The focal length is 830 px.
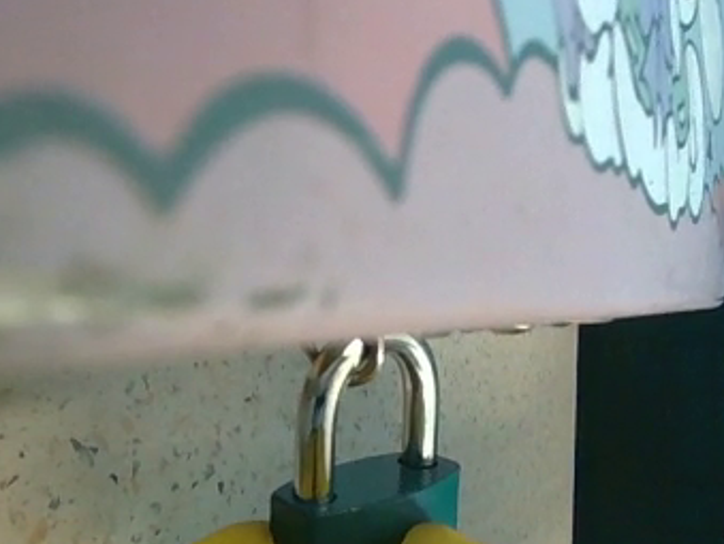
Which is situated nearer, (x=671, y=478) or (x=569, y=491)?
(x=569, y=491)

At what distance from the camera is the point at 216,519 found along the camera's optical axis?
0.161 metres

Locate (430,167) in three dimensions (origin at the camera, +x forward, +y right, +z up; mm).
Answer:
(73, 6, 9)

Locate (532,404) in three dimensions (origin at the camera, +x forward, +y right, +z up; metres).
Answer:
(0.462, 0.094, -0.073)

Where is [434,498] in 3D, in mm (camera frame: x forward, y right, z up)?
(92, 8, -25)

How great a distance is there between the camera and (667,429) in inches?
25.98

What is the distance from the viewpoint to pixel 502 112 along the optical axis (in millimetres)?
84

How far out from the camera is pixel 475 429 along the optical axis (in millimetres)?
347

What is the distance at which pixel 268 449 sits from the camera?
0.180 meters

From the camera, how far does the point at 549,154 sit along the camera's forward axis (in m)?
0.095

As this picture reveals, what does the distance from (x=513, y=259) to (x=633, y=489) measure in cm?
63.1

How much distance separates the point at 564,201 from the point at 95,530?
8.6 cm

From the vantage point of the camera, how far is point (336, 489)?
0.089m

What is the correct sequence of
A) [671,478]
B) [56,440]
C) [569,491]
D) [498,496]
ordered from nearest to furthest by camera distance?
[56,440]
[498,496]
[569,491]
[671,478]

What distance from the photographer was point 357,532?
3.38 inches

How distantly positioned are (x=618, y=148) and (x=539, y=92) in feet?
0.094

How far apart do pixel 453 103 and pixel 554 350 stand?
0.472 m

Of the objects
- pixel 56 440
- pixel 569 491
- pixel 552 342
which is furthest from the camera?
pixel 569 491

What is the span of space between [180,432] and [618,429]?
1.917 ft

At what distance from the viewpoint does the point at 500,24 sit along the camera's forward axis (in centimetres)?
8.2

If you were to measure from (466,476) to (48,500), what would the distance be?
0.775 ft

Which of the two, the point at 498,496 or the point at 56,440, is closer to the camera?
the point at 56,440

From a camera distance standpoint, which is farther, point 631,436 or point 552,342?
point 631,436
